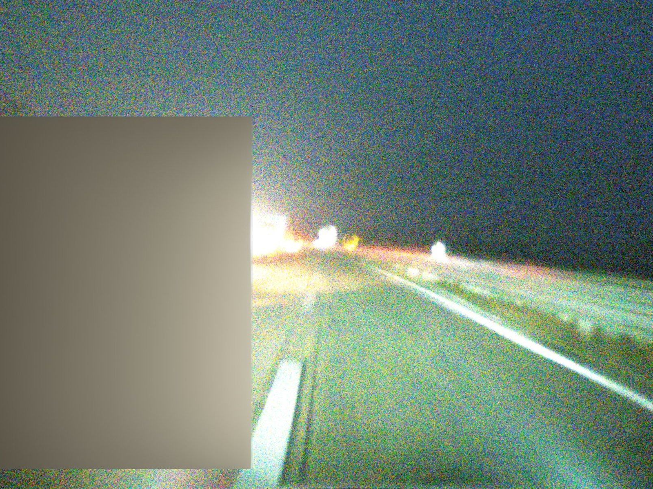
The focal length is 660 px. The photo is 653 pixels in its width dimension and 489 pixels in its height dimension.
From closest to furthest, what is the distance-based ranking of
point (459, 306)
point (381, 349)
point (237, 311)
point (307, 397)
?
point (307, 397) < point (381, 349) < point (237, 311) < point (459, 306)

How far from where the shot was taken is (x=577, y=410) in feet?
20.0

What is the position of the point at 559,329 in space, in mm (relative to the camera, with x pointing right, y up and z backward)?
(3865, -1341, -10817)

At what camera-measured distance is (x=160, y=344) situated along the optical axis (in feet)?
31.5

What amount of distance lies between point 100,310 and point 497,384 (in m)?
5.80

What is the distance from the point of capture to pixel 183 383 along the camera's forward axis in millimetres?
7100

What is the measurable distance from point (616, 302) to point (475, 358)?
2603mm

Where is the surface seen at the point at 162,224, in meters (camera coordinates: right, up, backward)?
(-2.46, 0.29, -9.96)

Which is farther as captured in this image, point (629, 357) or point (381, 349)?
point (381, 349)

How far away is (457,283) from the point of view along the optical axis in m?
21.4

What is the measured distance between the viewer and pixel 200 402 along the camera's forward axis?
6266mm

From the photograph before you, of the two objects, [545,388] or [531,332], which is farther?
[531,332]

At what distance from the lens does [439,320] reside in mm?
12923

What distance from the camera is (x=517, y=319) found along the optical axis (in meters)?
12.7

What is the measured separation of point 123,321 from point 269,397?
13.4ft

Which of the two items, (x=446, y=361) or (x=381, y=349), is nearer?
(x=446, y=361)

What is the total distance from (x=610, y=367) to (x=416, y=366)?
230 centimetres

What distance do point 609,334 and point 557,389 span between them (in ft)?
11.3

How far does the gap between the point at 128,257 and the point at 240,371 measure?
3.10 metres

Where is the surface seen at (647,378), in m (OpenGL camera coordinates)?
(3.70, -1.47, -7.51)

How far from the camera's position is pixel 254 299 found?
1713 centimetres

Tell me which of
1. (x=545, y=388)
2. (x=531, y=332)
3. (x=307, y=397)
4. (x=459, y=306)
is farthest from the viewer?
(x=459, y=306)

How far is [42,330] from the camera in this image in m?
11.2
